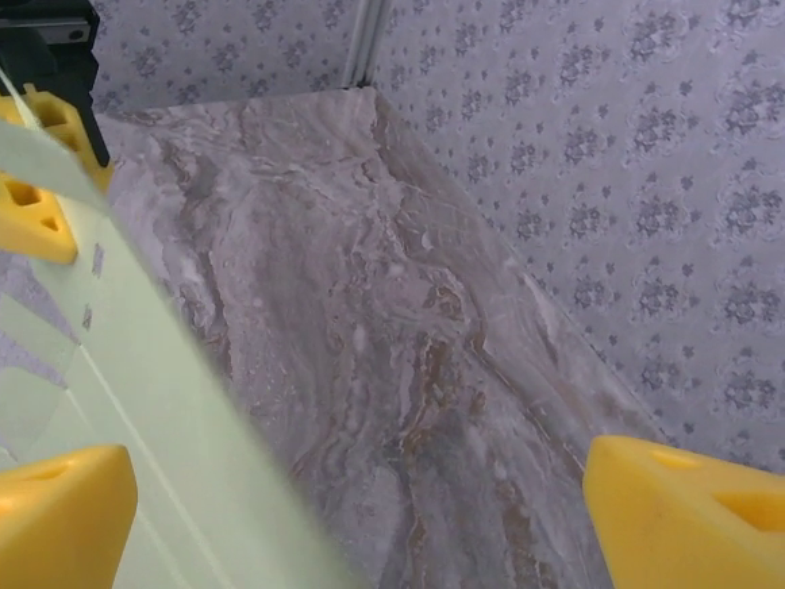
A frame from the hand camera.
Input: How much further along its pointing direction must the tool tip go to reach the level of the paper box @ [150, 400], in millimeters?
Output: It's 100 millimeters.
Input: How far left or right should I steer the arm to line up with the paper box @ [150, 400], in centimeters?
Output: 8.3 centimeters left, roughly.
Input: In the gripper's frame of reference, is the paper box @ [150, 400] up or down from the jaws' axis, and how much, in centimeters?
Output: Move 6.8 centimeters down.
